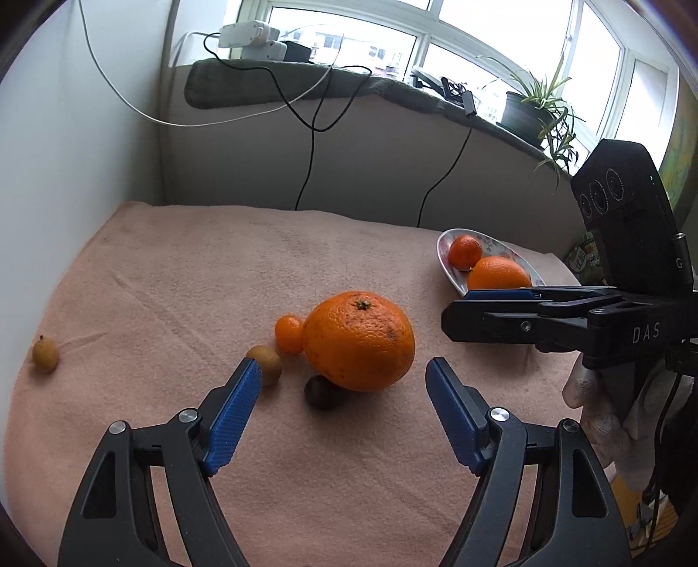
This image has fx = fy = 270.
distance from camera to the flowered plate at pixel (447, 255) = 29.2 cm
the grey-covered sill at pixel (251, 86) distance from lens = 30.3 cm
the small orange kumquat at pixel (289, 334) depth estimate = 18.5 cm
the big loose orange at pixel (359, 340) distance to camera = 14.6 cm
depth at the spot at (269, 100) = 32.6 cm
the dark fruit at pixel (323, 393) camera distance = 16.3 cm
depth at the pink cloth at pixel (183, 279) = 21.2 cm
